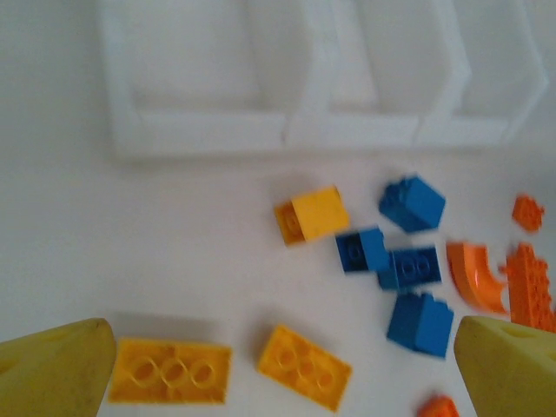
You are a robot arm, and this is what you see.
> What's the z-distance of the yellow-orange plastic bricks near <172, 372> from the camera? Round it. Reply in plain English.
0.19 meters.
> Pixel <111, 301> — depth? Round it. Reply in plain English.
The camera is 0.20 meters from pixel <111, 301>.
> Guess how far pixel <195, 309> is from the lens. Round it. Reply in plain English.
Around 0.22 meters.
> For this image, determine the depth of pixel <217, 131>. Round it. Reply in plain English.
About 0.21 meters from the camera.
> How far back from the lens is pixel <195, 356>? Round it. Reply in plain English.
I'd estimate 0.19 meters.
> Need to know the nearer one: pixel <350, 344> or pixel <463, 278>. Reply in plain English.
Pixel <350, 344> is closer to the camera.
